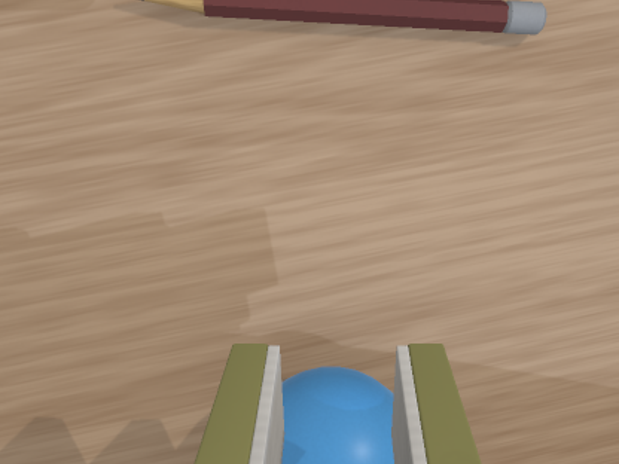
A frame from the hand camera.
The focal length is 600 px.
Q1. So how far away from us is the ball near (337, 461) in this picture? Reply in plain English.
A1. Roughly 0.126 meters.

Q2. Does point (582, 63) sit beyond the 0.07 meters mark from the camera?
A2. Yes.

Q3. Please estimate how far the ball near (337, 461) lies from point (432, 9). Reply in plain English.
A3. ~0.107 meters

